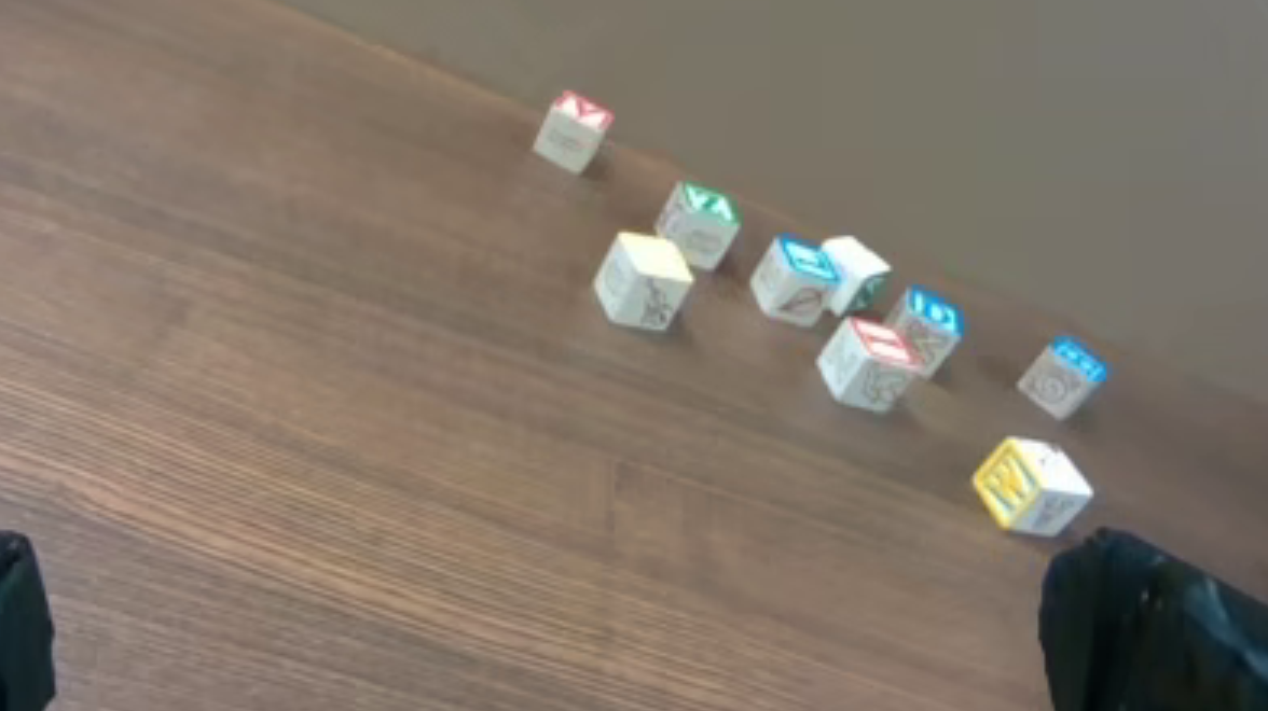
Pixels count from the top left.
Query: To get to the pale cube @ (645, 276) in this view, which way must the yellow-faced cube @ (1033, 489) slide, left or right?
A: left
B: right
Result: A
Query: Would the pale cube @ (645, 276) be too wide for fingers opened to 70 mm?
A: No
B: Yes
Result: A
Query: The pale cube @ (645, 276) doesn't move. Which direction in the frame, up or down, does the yellow-faced cube @ (1033, 489) have to travel to reach it?
A: up
B: down
Result: A
Query: Is the yellow-faced cube @ (1033, 489) skinnier than 80 mm?
A: No
B: Yes
Result: B
